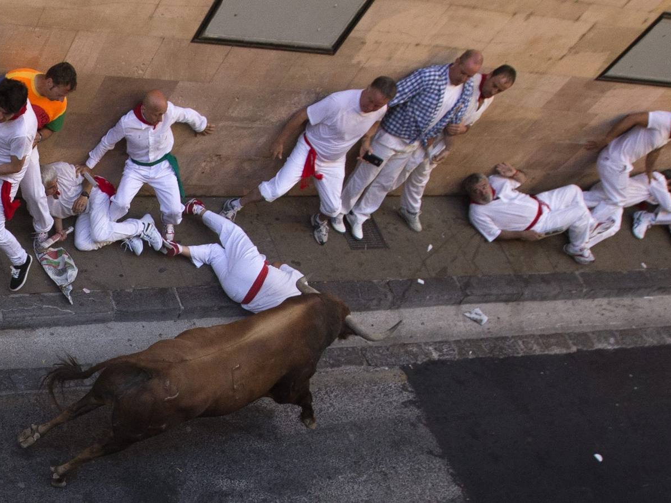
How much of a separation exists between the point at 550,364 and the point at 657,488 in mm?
1370

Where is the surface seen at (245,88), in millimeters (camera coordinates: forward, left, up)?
(7571, 702, 1267)

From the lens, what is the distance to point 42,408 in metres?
6.35

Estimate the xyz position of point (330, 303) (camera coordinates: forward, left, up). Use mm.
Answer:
(6649, 33, -356)

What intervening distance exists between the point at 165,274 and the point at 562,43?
3857 mm

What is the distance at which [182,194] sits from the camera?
7.80 m

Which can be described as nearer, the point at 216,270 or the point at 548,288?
the point at 216,270

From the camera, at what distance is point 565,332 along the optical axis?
8.94 metres

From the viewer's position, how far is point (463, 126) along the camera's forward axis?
27.4 ft

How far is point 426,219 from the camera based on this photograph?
938 centimetres

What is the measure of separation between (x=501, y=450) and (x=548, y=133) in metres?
3.35

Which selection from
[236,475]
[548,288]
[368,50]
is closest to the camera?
[236,475]

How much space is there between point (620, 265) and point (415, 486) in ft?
13.2

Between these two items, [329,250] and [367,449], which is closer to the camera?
[367,449]

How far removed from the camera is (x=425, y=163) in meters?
8.70

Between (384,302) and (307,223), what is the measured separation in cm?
103

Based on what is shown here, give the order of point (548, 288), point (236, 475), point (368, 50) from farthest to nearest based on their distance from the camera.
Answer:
point (548, 288), point (368, 50), point (236, 475)

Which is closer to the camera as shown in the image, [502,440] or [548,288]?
[502,440]

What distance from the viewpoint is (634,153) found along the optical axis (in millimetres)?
9545

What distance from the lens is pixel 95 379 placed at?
646 cm

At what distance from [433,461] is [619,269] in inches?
142

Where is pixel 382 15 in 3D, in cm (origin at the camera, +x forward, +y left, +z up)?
(740, -36, 179)

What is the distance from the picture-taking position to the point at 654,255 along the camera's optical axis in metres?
10.2
